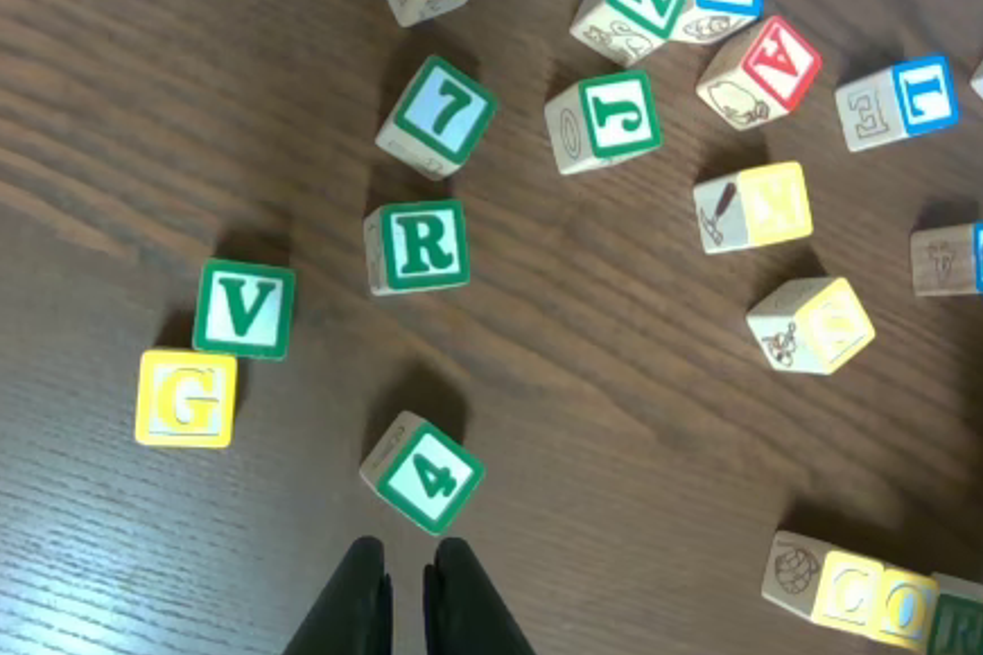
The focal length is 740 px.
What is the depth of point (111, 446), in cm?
26.1
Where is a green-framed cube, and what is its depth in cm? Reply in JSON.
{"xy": [249, 292], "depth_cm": 24.2}
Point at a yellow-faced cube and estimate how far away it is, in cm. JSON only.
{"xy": [188, 378], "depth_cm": 23.7}
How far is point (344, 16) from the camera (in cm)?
28.1
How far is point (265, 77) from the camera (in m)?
0.27
